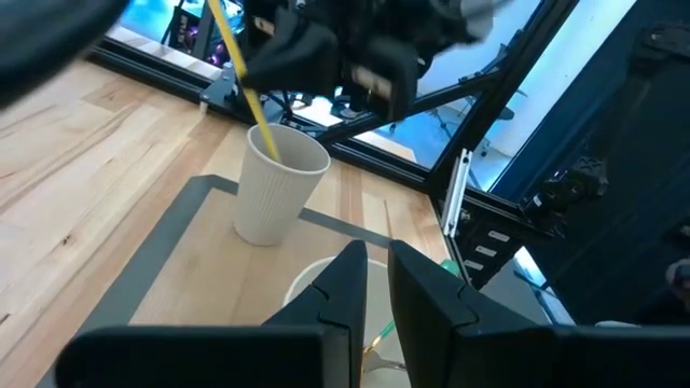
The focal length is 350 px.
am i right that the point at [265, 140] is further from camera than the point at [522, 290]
Nope

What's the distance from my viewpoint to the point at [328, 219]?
About 47.3 centimeters.

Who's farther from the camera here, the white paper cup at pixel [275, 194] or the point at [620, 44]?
The point at [620, 44], it's more distant.

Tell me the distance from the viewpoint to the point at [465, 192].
Approximately 69.5 centimeters.

